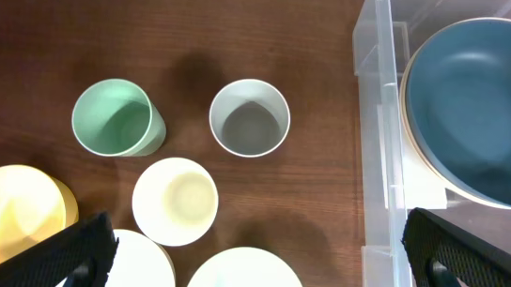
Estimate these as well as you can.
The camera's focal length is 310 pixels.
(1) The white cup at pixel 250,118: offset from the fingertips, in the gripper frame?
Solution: Left 1.5 cm, down 9.3 cm and forward 26.6 cm.
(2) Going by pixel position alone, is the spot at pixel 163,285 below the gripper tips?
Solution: Yes.
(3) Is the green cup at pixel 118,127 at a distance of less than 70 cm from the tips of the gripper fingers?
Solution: Yes.
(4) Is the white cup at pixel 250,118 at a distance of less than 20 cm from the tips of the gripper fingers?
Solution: No.
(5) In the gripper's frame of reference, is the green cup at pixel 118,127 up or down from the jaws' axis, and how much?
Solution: Down 9.6 cm.
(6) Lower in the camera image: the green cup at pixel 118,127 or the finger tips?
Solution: The finger tips.
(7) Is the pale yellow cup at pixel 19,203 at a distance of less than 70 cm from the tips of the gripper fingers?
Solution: Yes.
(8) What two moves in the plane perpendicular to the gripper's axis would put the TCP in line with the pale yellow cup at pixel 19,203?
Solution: Left 27.9 cm and down 16.7 cm.
